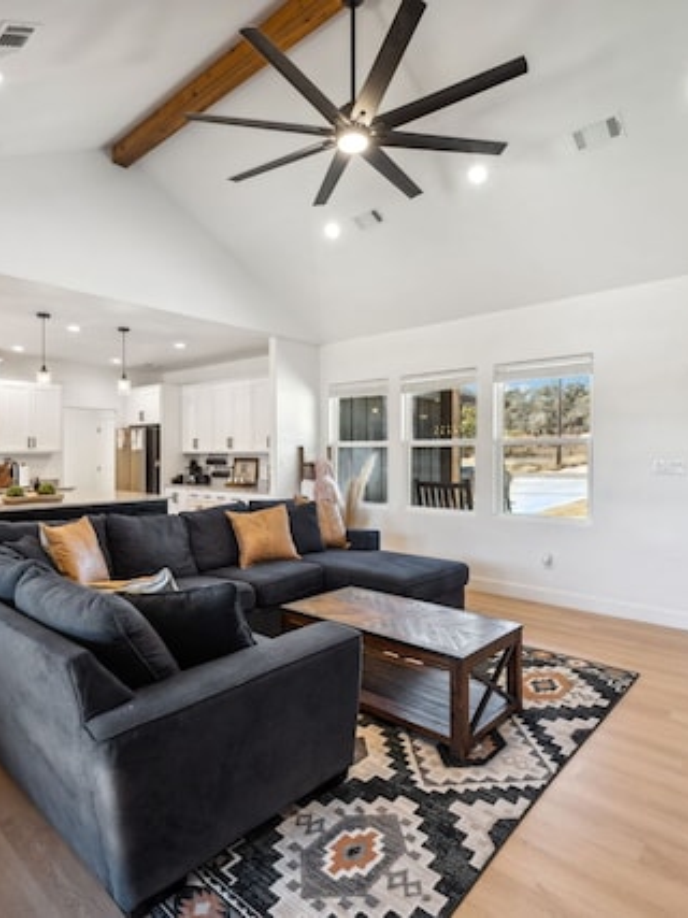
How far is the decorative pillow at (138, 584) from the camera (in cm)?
232.7
